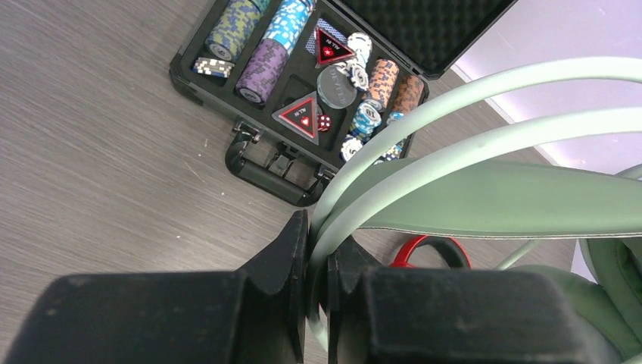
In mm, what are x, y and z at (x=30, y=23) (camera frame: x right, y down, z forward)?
(-303, -168, 339)

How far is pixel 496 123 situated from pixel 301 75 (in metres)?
0.477

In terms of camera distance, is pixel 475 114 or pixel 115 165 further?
pixel 475 114

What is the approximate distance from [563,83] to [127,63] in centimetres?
71.2

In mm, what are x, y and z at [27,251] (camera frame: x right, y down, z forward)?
(-293, 67, 324)

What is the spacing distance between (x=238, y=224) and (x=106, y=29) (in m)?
0.272

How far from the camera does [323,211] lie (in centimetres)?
11.0

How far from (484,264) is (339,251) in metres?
0.634

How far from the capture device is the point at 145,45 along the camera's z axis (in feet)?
1.271

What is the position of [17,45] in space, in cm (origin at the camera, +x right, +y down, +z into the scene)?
(-31.1, -14.2, 33.3)

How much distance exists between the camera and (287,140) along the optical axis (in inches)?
15.98

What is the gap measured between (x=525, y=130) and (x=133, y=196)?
39.3 cm

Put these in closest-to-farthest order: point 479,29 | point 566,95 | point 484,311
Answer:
point 484,311
point 479,29
point 566,95

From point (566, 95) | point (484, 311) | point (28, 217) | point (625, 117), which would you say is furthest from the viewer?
point (566, 95)

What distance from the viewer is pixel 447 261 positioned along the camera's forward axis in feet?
1.903

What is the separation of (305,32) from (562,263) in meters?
0.782

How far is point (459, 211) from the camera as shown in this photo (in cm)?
10.5

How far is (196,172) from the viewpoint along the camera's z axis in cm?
40.4

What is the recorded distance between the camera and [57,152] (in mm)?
341

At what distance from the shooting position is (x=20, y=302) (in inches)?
12.56

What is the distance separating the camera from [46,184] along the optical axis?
33.5 cm

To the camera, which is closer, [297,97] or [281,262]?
[281,262]

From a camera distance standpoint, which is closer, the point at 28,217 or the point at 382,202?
the point at 382,202
